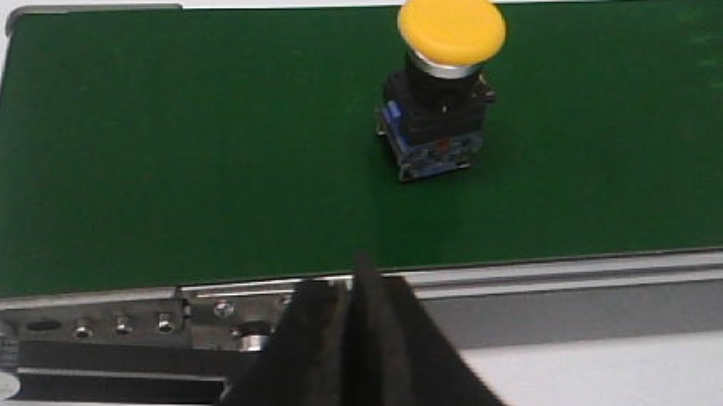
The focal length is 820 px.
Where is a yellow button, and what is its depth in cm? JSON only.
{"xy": [450, 24], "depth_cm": 28.8}
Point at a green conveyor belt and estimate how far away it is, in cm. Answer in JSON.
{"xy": [197, 145], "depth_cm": 34.1}
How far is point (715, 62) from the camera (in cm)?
39.6
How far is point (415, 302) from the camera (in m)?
0.110
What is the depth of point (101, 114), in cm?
34.7
